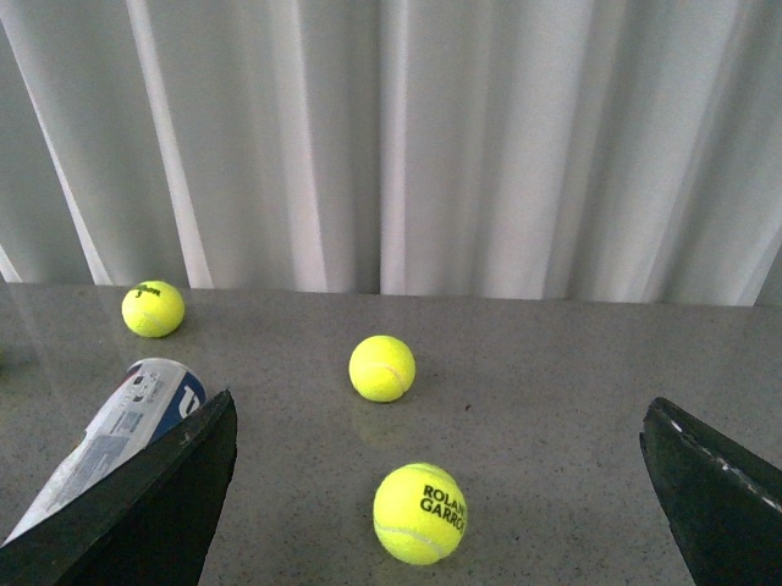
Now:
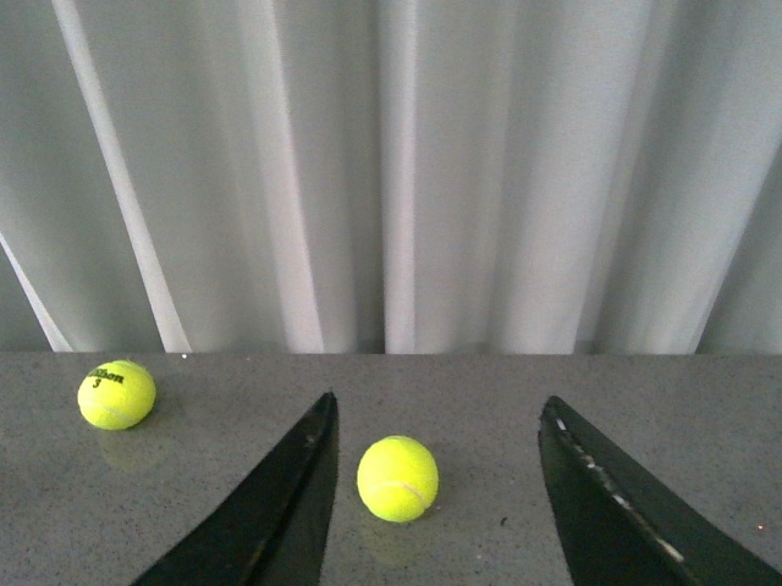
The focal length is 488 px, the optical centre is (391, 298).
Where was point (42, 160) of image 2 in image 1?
[99, 113]
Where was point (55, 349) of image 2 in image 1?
[96, 281]
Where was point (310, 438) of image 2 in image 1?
on the gripper
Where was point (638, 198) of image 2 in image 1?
[597, 162]
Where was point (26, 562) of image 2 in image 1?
[84, 418]
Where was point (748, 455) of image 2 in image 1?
[678, 373]
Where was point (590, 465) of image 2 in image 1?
on the gripper
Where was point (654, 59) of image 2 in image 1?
[605, 40]
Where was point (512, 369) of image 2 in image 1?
[488, 308]
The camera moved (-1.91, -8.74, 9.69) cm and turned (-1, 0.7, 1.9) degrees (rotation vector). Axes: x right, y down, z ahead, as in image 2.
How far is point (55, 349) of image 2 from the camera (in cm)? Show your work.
In image 1: (96, 281)
Lens distortion: small
Without the rotation = (96, 281) rotated by (1, -0.7, -1.9) degrees = (87, 282)
Parallax in y = 282 - 349 = -67 px
Pixels from centre = 282 - 298 = -16 px
Depth = (focal length * move down - pixels from centre * move ahead) / parallax = (488 * (-8.74) - (-16) * 9.69) / (-67) = (-4265.12 - (-155.04)) / (-67) = -4110.08 / (-67) = 61.3 cm
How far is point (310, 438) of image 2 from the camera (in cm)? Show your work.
In image 1: it moves with the camera, so can't triangulate
Depth ~ 8.4 cm
